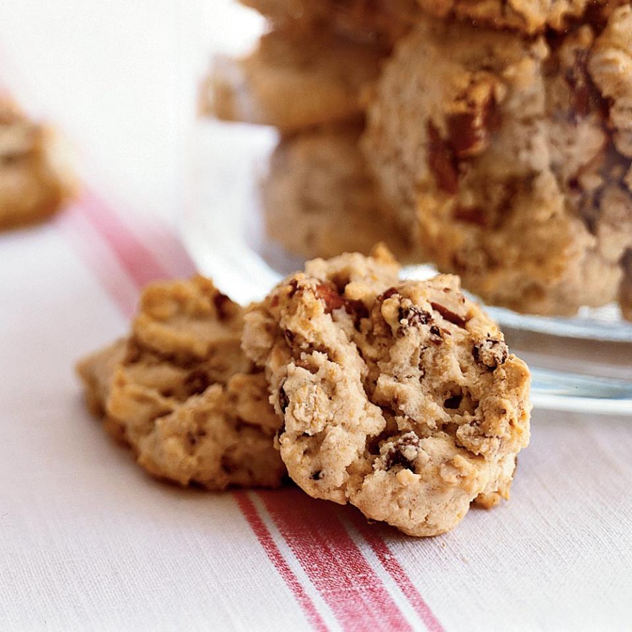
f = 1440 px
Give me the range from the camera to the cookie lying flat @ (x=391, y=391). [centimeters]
about 29.0 centimeters

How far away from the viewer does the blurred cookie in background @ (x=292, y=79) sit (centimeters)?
about 37.4 centimeters

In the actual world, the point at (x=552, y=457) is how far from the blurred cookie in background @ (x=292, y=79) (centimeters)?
about 12.1 centimeters

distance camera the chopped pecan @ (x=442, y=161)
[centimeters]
about 33.2 centimeters

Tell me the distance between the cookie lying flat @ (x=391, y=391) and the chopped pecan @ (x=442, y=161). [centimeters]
about 6.7 centimeters

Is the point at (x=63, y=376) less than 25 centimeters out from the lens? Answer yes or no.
no

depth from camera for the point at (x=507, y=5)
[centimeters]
about 31.0 centimeters

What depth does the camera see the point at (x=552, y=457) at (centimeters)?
about 32.7 centimeters

